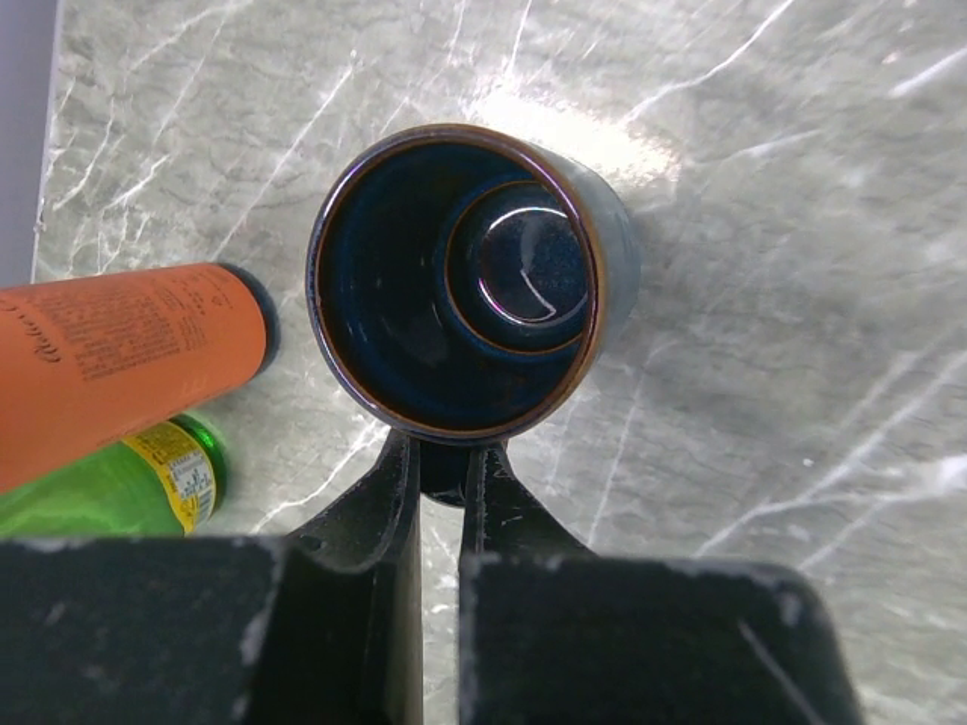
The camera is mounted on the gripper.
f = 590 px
I'm wondering whether the dark blue mug is less wide than 3 inches.
Answer: yes
Tell me the distance between the green bottle seen at (156, 482) and the dark blue mug seen at (475, 263). Answer in inches. Round it.
Answer: approximately 7 inches
Out of the dark blue mug and the green bottle, which is closer in?
Answer: the dark blue mug
